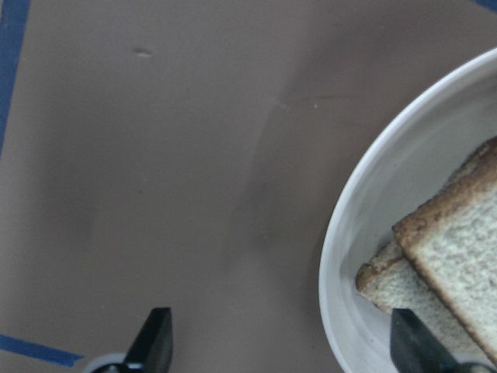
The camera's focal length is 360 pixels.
Operator: how to center the jaws on the bread seen at (447,238)? left or right, up or down, how much
A. 7 centimeters right, then 4 centimeters up
B. 7 centimeters left, then 4 centimeters up
C. 7 centimeters left, then 4 centimeters down
D. 7 centimeters right, then 4 centimeters down
Robot: A
Operator: What's the distance to the bread seen at (447,238) from the camera position?
A. 14 centimeters
B. 25 centimeters
Robot: A
